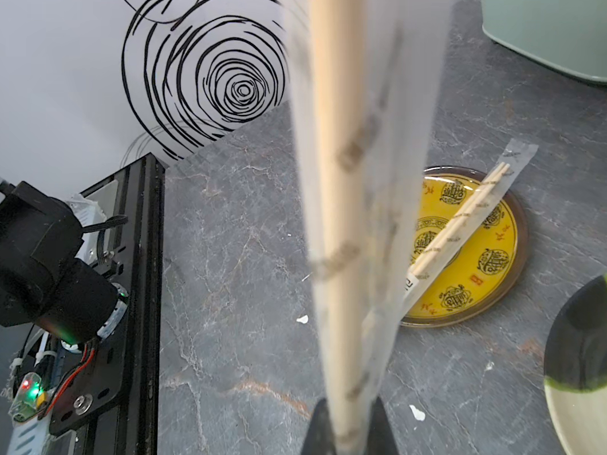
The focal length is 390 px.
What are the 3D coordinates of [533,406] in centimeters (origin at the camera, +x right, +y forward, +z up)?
(13.7, 21.9, -9.8)

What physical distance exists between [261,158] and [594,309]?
1.321 ft

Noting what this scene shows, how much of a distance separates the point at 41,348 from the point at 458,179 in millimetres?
440

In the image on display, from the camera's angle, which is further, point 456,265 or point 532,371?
point 456,265

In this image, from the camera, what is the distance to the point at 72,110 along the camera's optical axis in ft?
1.987

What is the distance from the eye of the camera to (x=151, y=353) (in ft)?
1.284

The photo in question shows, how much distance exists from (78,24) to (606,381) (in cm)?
67.3

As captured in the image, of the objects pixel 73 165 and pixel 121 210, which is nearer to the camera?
pixel 121 210

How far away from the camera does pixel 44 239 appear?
13.74 inches

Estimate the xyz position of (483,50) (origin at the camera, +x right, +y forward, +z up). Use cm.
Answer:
(23.5, 46.1, 21.6)

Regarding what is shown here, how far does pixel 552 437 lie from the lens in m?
0.207

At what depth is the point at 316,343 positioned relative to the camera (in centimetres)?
31.0

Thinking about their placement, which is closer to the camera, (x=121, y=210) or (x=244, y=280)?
(x=244, y=280)

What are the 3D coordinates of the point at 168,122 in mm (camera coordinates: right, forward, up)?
(-216, 646, 162)

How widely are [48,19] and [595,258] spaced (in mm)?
670

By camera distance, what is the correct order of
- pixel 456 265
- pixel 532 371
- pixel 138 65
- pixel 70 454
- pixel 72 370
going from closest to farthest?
pixel 532 371 < pixel 456 265 < pixel 70 454 < pixel 72 370 < pixel 138 65

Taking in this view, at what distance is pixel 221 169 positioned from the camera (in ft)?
1.795

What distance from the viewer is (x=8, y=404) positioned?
1.384ft

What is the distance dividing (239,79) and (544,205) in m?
0.498

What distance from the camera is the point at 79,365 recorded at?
0.393m

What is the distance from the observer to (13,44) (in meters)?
0.541

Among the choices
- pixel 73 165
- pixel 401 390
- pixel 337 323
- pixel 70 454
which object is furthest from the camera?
pixel 73 165

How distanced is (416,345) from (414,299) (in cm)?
3.1
